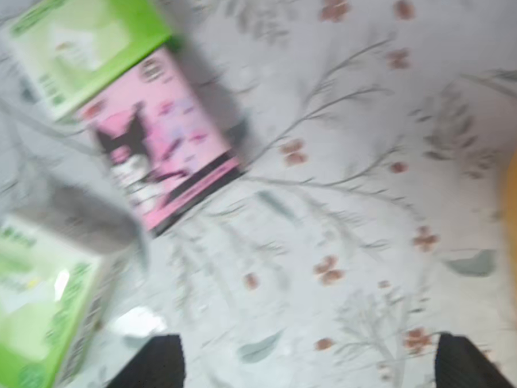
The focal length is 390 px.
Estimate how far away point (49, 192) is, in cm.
21.7
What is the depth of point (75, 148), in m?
0.22
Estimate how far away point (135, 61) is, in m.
0.19
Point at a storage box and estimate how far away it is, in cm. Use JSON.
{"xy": [57, 256], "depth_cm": 18.7}
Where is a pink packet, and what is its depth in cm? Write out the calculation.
Pixel: (169, 153)
Endpoints: (118, 78), (197, 202)
Size in pixels = √((197 − 118)² + (202 − 78)²) = 147 px
True size ≈ 7.0 cm
Distance from the camera = focal length × true size / size in pixels = 390 × 7.0 / 147 = 18.6 cm
